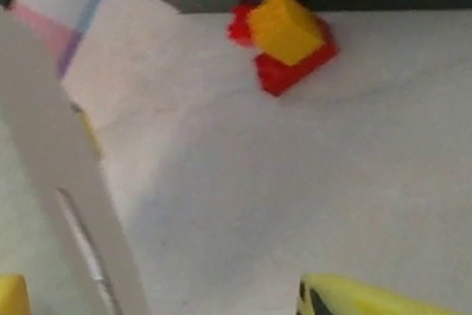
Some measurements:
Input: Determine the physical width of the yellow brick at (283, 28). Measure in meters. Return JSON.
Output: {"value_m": 0.045}
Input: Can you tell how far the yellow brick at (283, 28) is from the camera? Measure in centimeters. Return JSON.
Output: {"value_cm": 44.8}
